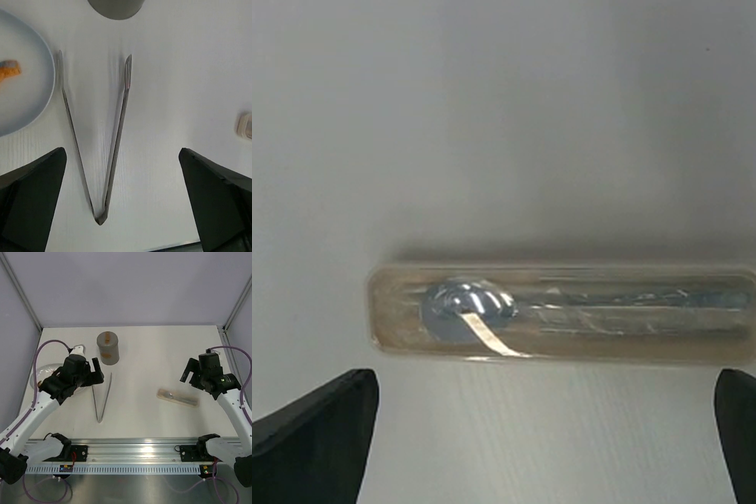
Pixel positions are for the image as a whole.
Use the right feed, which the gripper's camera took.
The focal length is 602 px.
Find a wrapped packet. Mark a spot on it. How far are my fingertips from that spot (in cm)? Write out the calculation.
Where the fingertips would meet: at (543, 385), depth ≈ 14.9 cm
Wrapped packet: at (568, 311), depth ≈ 30.2 cm
Forward = object depth - fingertip depth = 30.2 - 14.9 = 15.3 cm
Right of the fingertips ≈ 1.1 cm
Down from the fingertips ≈ -1.7 cm
Straight-line distance = sqrt(forward^2 + right^2 + down^2) = sqrt(15.3^2 + 1.1^2 + (-1.7)^2) = 15.4 cm
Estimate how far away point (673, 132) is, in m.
0.288
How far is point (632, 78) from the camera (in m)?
0.288
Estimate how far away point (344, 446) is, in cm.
12.8
